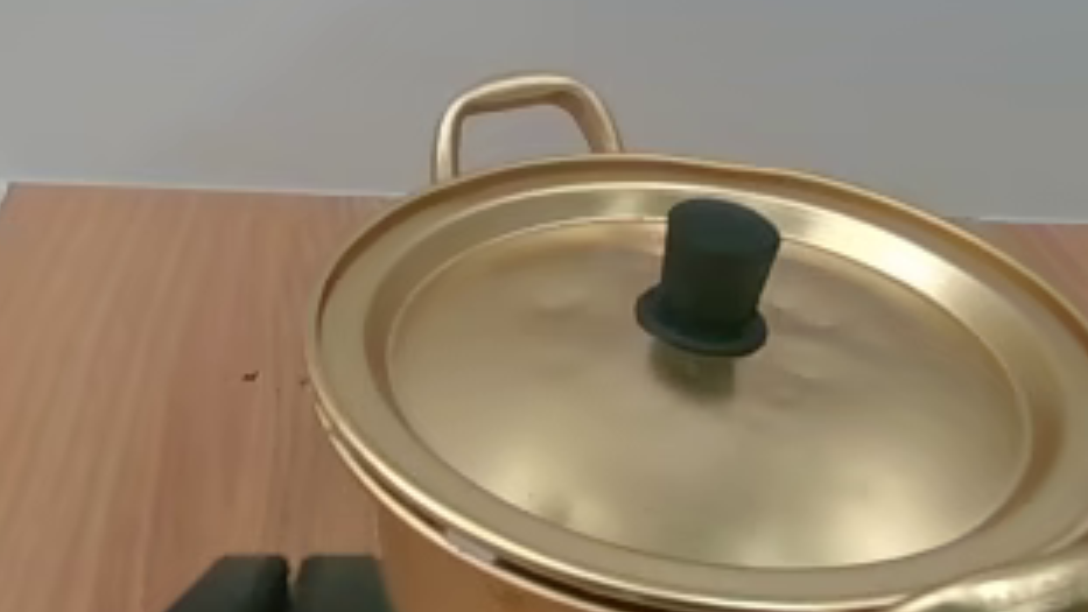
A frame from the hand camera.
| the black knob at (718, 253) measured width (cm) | 2.0 |
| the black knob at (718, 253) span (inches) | 1.2 |
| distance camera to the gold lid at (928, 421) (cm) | 26.7 |
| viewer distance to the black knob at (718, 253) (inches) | 10.6 |
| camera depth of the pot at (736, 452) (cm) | 25.4 |
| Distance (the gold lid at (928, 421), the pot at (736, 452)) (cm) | 4.3 |
